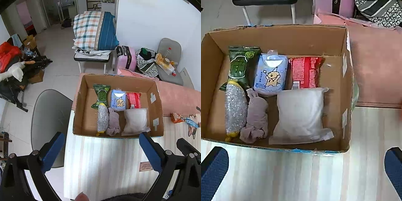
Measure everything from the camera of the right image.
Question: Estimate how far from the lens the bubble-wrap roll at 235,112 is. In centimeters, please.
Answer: 38.2

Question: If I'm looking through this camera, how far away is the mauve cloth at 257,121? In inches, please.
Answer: 14.8

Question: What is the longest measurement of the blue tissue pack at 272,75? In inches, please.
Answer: 4.1

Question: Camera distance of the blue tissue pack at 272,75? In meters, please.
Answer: 0.429

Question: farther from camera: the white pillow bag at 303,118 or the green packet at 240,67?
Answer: green packet

